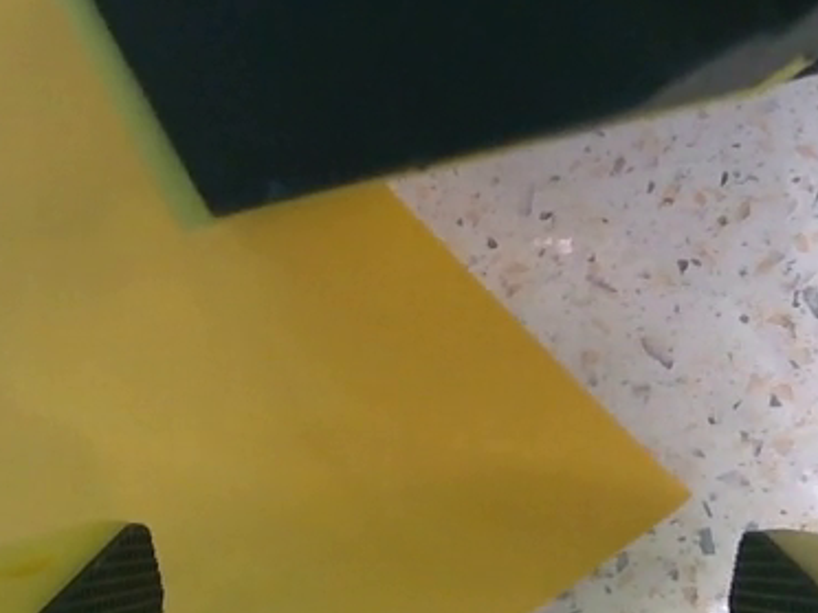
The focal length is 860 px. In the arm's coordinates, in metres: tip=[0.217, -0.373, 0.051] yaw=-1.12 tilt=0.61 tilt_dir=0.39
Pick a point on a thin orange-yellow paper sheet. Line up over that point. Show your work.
Thin orange-yellow paper sheet: pixel (368, 475)
Going straight down, the gripper lands at: (436, 508)
Offset right in the image ≈ -0.010 m
Offset up in the image ≈ 0.005 m
Image right, in the arm's axes = (cos(yaw), sin(yaw)) = (cos(-1.12), sin(-1.12)) = (0.436, -0.900)
Image up, in the arm's axes = (-sin(yaw), cos(yaw)) = (0.900, 0.436)
Move = offset right · image right + offset up · image up = -0.010 · (0.436, -0.900) + 0.005 · (0.900, 0.436) = (0.000, 0.011) m
New position = tip + move = (0.217, -0.373) + (0.000, 0.011) = (0.217, -0.362) m
Length of the move = √(0.000² + 0.011²) = 0.011 m
Lined up to begin with (within 0.02 m)? 0.011 < 0.02, so yes
